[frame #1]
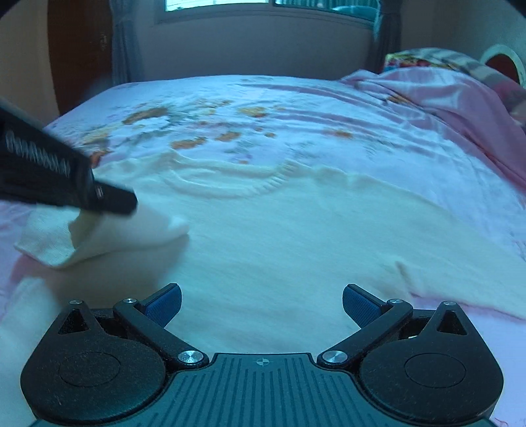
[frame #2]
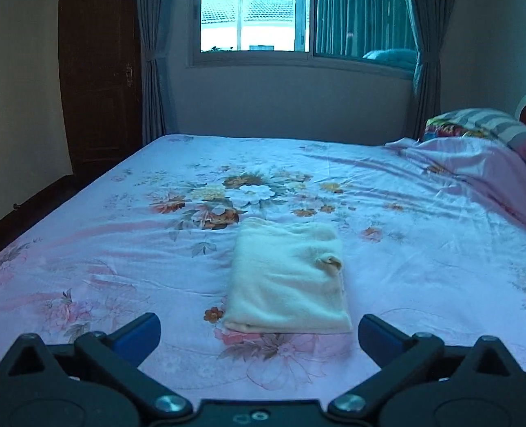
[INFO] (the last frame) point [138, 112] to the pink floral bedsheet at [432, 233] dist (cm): 215.5
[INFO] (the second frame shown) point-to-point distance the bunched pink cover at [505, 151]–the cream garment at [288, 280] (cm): 95.8
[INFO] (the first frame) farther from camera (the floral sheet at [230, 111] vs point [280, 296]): floral sheet at [230, 111]
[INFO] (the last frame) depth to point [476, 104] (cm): 173.4
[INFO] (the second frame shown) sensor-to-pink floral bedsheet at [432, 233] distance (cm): 65.7
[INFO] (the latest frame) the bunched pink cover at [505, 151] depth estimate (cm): 81.5
